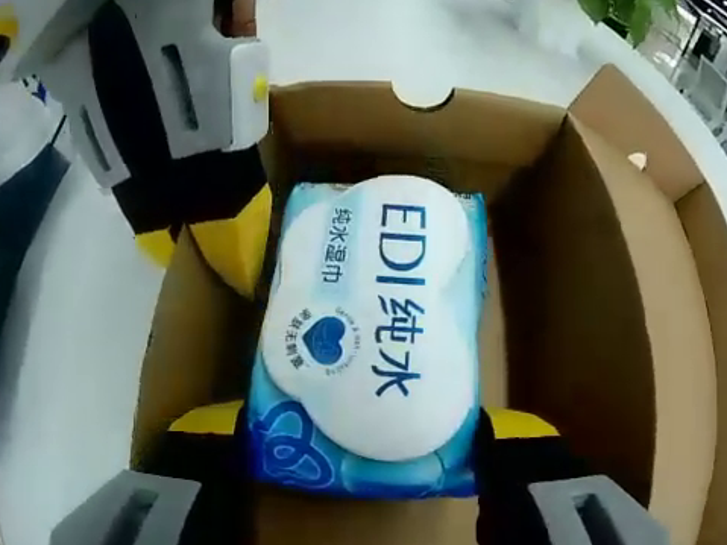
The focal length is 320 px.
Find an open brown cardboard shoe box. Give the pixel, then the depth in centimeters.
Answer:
(603, 246), 10.2 centimeters

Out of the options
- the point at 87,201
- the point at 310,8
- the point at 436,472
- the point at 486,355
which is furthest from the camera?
the point at 310,8

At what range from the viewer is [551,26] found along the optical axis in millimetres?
329

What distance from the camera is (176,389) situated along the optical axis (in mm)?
87

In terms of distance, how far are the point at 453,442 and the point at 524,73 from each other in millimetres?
413

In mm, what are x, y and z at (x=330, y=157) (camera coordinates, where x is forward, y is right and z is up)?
(162, -17, 61)

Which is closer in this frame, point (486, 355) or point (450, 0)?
point (486, 355)

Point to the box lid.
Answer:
(717, 337)

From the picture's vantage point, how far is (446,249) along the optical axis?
113 millimetres

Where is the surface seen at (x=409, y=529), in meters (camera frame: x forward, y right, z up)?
(0.120, 0.024, -0.127)

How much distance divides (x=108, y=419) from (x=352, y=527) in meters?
0.157

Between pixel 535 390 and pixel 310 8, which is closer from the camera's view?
pixel 535 390

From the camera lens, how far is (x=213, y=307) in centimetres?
11.1

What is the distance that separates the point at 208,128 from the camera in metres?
0.072

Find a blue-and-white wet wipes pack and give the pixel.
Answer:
(368,299)

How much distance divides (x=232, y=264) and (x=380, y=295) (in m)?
0.052

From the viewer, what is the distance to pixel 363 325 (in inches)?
4.08

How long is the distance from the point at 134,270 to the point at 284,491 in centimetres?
17.1

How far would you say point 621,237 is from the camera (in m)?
0.091

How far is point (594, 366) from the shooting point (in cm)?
9.8
